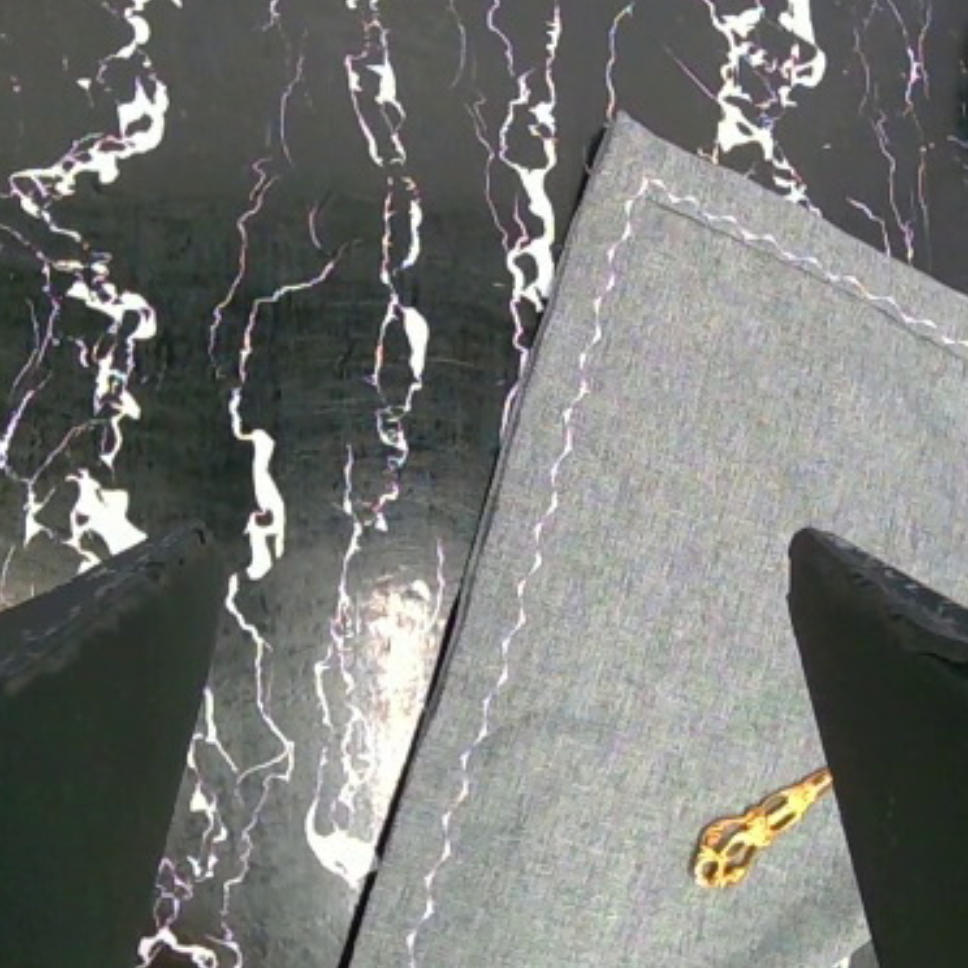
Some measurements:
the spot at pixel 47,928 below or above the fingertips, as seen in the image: below
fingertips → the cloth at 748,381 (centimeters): 30
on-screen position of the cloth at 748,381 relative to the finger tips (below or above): above
